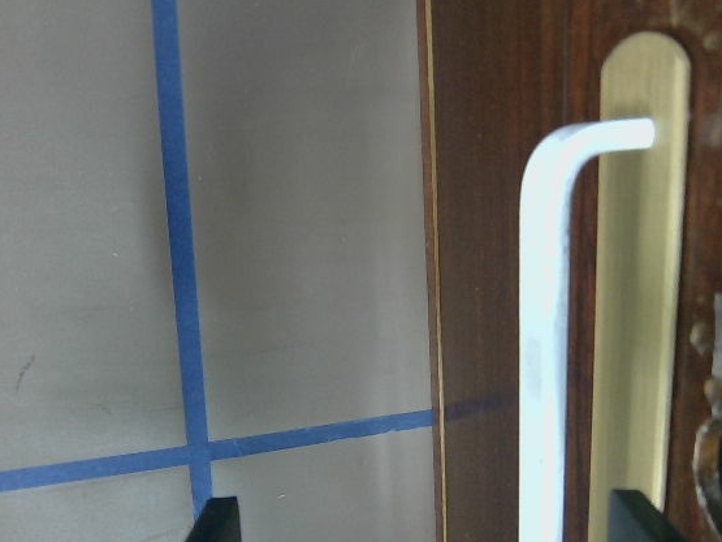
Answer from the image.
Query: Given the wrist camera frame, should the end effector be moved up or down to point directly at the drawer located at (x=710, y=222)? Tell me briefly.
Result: Direction: up.
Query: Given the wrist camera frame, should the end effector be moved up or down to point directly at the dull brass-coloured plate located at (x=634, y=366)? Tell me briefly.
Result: Direction: up.
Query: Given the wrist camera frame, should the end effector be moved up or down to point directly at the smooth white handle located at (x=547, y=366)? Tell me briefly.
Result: Direction: up.
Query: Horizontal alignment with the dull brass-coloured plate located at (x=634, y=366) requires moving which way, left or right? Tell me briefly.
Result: I'm going with right.
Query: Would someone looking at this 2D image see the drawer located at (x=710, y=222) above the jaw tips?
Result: Yes.
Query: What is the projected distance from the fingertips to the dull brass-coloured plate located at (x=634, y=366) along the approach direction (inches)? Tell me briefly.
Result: Estimated 0.6 in.
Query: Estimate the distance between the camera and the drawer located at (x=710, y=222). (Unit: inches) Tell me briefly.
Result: It's roughly 5.7 in from the lens.
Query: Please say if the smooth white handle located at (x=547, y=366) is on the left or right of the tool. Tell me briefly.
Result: For the smooth white handle located at (x=547, y=366), it's right.
